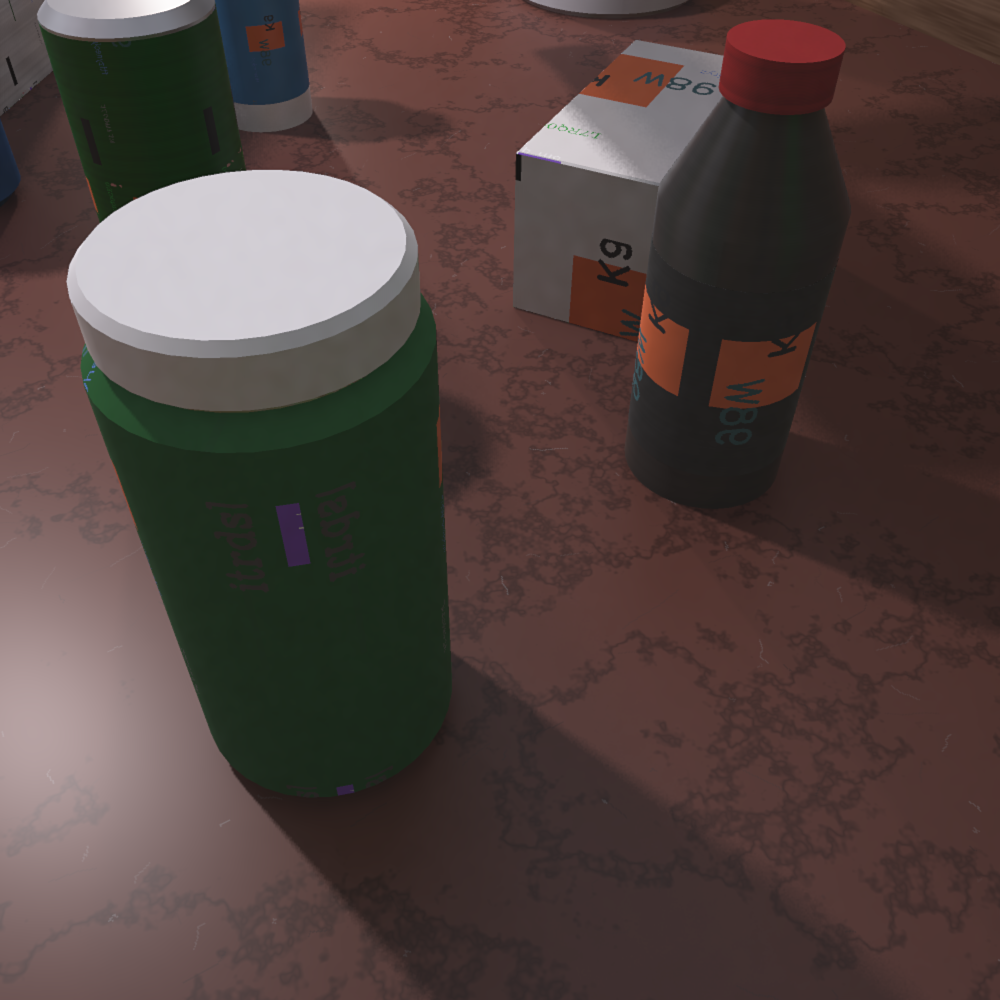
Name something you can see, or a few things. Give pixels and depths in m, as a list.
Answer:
- bottle (739,272): 0.271 m

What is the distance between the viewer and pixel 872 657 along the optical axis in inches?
11.49

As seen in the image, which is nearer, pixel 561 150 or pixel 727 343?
pixel 727 343

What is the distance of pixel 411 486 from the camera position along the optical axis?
197 millimetres

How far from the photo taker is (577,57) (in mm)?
617

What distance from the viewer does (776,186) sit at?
10.24 inches

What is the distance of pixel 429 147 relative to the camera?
20.73 inches

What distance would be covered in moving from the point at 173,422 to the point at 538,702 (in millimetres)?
147

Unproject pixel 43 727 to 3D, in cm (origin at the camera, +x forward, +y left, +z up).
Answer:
(27.3, 12.6, -6.3)

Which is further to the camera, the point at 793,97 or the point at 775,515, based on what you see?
the point at 775,515

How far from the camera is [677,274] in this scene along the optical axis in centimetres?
28.3

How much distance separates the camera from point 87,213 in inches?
18.66

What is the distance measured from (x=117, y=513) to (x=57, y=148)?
11.41 inches

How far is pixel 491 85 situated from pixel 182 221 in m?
0.449

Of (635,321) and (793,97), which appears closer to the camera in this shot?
(793,97)

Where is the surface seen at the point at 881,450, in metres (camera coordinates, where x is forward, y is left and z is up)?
(0.357, -0.138, 0.018)

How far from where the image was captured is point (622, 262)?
0.381 metres

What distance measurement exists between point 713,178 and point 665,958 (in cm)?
19.8
